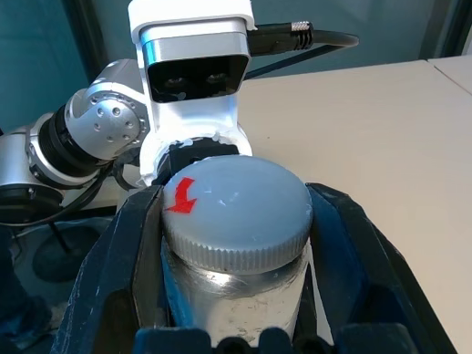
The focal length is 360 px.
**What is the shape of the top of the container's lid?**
The top of the lid is round.

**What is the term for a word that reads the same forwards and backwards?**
Such a word is called a palindrome.

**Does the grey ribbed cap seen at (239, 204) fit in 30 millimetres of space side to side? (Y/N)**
N.

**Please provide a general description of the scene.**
A gripper with dark jaws holds a container with a pale grey lid that bears a red arrow. Behind it are a white and silver robotic arm, a camera-like device with a black cable, and a light beige surface. The background is a dark teal colour.

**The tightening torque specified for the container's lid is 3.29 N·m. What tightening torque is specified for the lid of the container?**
The specified tightening torque for the lid is 3.29 N·m.

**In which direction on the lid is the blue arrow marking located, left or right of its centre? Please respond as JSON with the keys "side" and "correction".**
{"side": "left", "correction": "The arrow marking is red, not blue."}

